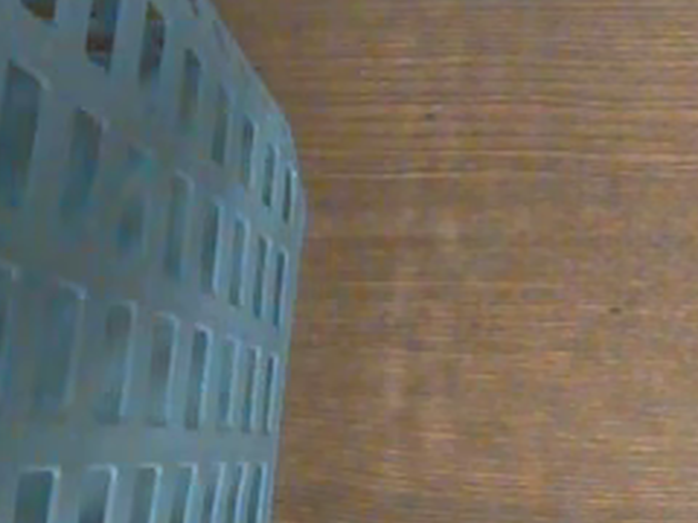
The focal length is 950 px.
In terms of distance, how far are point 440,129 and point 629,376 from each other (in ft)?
0.417

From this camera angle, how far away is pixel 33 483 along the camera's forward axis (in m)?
0.197

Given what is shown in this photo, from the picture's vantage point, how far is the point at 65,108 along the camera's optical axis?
0.205 metres

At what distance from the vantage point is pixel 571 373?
353 millimetres

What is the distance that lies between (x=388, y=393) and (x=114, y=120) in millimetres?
182

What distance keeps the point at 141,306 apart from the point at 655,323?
0.196 metres

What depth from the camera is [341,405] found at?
1.240ft

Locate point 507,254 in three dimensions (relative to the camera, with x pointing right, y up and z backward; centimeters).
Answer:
(6.3, 0.3, -37.1)

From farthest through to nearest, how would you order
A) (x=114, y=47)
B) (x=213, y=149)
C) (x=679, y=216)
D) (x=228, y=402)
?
(x=679, y=216), (x=228, y=402), (x=213, y=149), (x=114, y=47)

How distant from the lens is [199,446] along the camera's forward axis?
284 mm

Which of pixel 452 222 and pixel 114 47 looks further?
pixel 452 222

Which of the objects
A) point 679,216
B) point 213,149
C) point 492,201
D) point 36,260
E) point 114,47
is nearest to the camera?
point 36,260

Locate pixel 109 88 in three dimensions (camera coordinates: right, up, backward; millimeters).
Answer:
(-50, 37, -222)

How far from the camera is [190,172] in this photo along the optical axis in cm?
26.7

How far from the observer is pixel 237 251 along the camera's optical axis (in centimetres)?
30.8

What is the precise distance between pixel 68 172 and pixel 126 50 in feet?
0.122

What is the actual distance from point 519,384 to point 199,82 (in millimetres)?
166

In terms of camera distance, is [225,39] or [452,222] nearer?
[225,39]

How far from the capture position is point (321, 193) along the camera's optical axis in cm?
40.1

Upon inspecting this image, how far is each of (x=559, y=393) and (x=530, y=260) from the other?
0.177ft

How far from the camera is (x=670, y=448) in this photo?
0.336 metres

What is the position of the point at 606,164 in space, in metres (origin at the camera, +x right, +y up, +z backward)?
(0.102, 0.039, -0.366)

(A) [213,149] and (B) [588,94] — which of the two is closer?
(A) [213,149]
